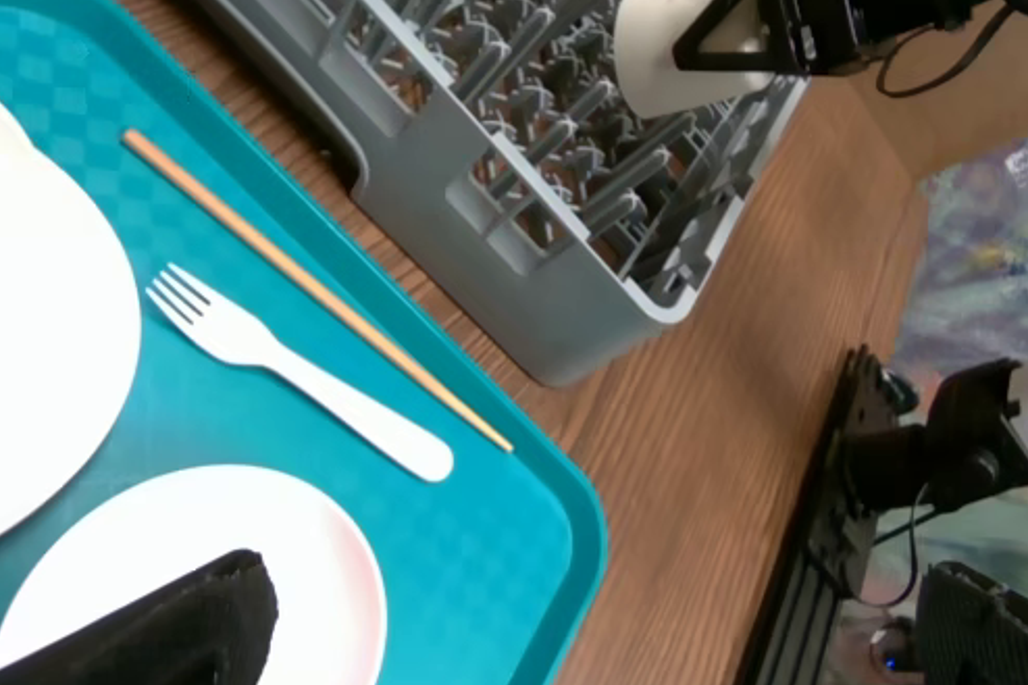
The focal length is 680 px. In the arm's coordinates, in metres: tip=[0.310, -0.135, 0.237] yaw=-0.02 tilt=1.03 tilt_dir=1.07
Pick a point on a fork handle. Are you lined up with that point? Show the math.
Fork handle: pixel (402, 440)
Where the gripper would land if lowered vertically: (223, 614)
Error right in the image ≈ 0.065 m
Error up in the image ≈ 0.084 m
Image right, in the arm's axes = (cos(yaw), sin(yaw)) = (cos(-0.02), sin(-0.02)) = (1.000, -0.020)
Image up, in the arm's axes = (-sin(yaw), cos(yaw)) = (0.020, 1.000)
Move = error right × image right + error up × image up = 0.065 × (1.000, -0.020) + 0.084 × (0.020, 1.000) = (0.067, 0.083) m
New position = tip + move = (0.310, -0.135) + (0.067, 0.083) = (0.377, -0.052) m
Distance to move = √(0.067² + 0.083²) = 0.107 m
Lined up (within 0.02 m)? 0.107 ≥ 0.02, so no
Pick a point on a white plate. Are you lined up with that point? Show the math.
White plate: pixel (200, 513)
Where the gripper would land if lowered vertically: (223, 614)
Error right in the image ≈ -0.021 m
Error up in the image ≈ 0.036 m
Image right, in the arm's axes = (cos(yaw), sin(yaw)) = (cos(-0.02), sin(-0.02)) = (1.000, -0.020)
Image up, in the arm's axes = (-sin(yaw), cos(yaw)) = (0.020, 1.000)
Move = error right × image right + error up × image up = -0.021 × (1.000, -0.020) + 0.036 × (0.020, 1.000) = (-0.020, 0.036) m
New position = tip + move = (0.310, -0.135) + (-0.020, 0.036) = (0.290, -0.099) m
Distance to move = √((-0.020)² + 0.036²) = 0.041 m
Lined up (within 0.02 m)? 0.041 ≥ 0.02, so no
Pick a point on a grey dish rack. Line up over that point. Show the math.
Grey dish rack: pixel (390, 75)
Where the gripper would land if lowered vertically: (223, 614)
Error right in the image ≈ 0.010 m
Error up in the image ≈ 0.240 m
Image right, in the arm's axes = (cos(yaw), sin(yaw)) = (cos(-0.02), sin(-0.02)) = (1.000, -0.020)
Image up, in the arm's axes = (-sin(yaw), cos(yaw)) = (0.020, 1.000)
Move = error right × image right + error up × image up = 0.010 × (1.000, -0.020) + 0.240 × (0.020, 1.000) = (0.015, 0.240) m
New position = tip + move = (0.310, -0.135) + (0.015, 0.240) = (0.325, 0.105) m
Distance to move = √(0.015² + 0.240²) = 0.240 m
Already lined up (within 0.02 m)? 0.240 ≥ 0.02, so no
